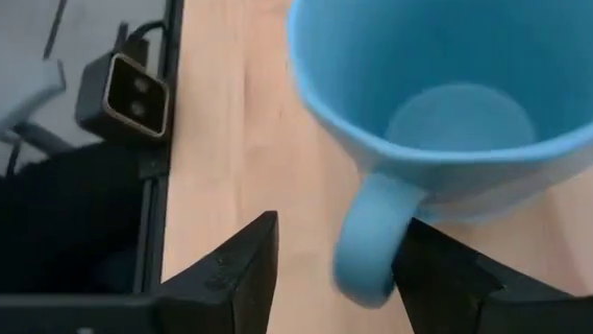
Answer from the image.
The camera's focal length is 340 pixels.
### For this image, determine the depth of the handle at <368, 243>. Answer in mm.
73 millimeters, roughly.

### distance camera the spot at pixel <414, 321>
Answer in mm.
It's roughly 86 millimeters from the lens.

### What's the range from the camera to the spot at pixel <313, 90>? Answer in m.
Around 0.077 meters.

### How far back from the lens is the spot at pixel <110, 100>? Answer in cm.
About 19.1 centimeters from the camera.

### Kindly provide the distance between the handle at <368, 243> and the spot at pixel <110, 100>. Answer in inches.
Roughly 7.0 inches in a straight line.

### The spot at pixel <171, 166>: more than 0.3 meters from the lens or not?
No

